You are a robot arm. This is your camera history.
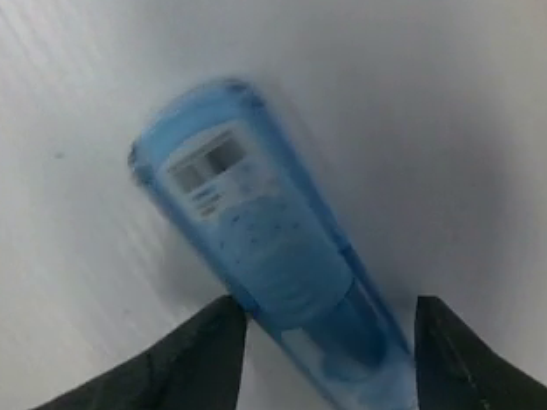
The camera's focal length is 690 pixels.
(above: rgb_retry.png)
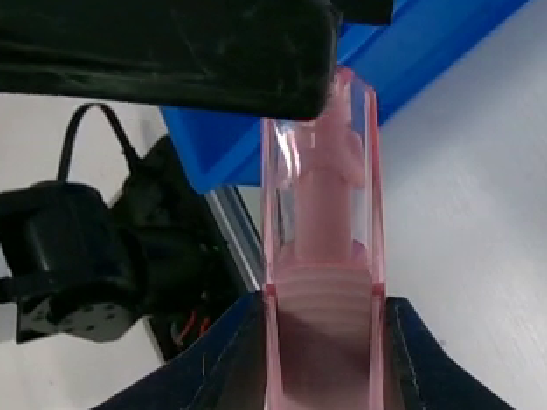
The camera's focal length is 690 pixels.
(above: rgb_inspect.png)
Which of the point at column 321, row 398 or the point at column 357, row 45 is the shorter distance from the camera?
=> The point at column 321, row 398
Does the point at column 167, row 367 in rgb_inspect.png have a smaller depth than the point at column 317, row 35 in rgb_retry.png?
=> Yes
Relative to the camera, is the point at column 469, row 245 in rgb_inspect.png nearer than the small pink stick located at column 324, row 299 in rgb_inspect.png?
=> No
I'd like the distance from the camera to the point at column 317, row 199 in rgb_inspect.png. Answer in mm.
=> 131 millimeters
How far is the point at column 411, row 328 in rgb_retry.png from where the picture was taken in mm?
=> 152 millimeters
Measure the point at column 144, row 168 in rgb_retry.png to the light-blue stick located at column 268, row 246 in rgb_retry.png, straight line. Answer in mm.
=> 27 millimeters
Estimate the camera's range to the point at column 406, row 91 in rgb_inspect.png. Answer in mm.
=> 372 millimeters
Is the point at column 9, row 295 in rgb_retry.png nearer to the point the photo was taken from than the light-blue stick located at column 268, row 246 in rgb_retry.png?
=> No
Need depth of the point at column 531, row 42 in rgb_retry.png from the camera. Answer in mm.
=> 124 millimeters
